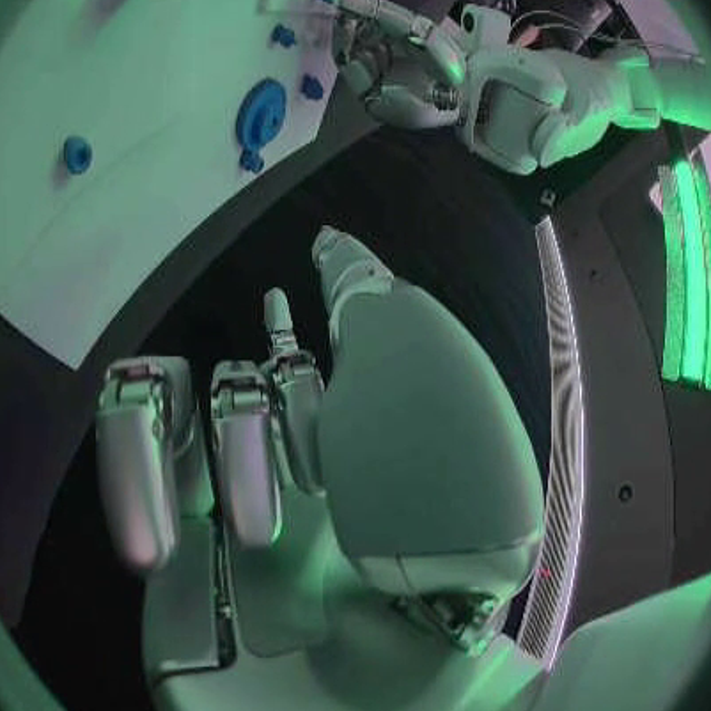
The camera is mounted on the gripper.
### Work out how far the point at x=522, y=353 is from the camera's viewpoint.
1.3 m

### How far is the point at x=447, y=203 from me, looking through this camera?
1.4 m

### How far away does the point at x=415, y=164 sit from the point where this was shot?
1.4 m

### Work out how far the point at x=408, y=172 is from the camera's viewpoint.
1.3 m

